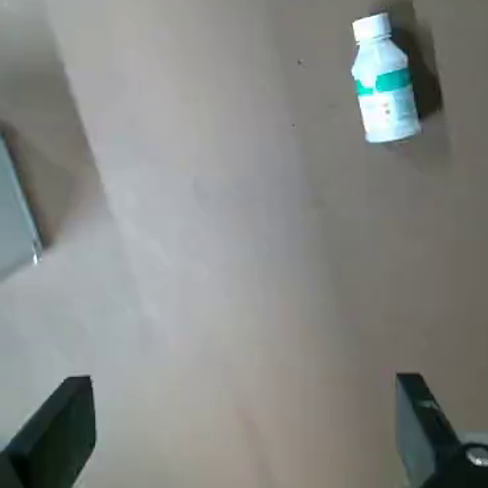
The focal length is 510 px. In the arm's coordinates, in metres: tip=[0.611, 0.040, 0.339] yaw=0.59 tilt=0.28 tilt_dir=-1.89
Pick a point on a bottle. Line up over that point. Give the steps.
Bottle: pixel (384, 98)
Spot straight below the gripper: (348, 156)
Gap right in the image ~ 0.031 m
Gap up in the image ~ 0.057 m
Image right, in the arm's axes = (cos(yaw), sin(yaw)) = (cos(0.59), sin(0.59)) = (0.831, 0.556)
Image up, in the arm's axes = (-sin(yaw), cos(yaw)) = (-0.556, 0.831)
Move = gap right * image right + gap up * image up = 0.031 * (0.831, 0.556) + 0.057 * (-0.556, 0.831) = (-0.006, 0.065) m
New position = tip + move = (0.611, 0.040) + (-0.006, 0.065) = (0.605, 0.105) m
Distance to move = sqrt((-0.006)**2 + 0.065**2) = 0.065 m
Lined up before moving (within 0.02 m)? 0.065 >= 0.02, so no
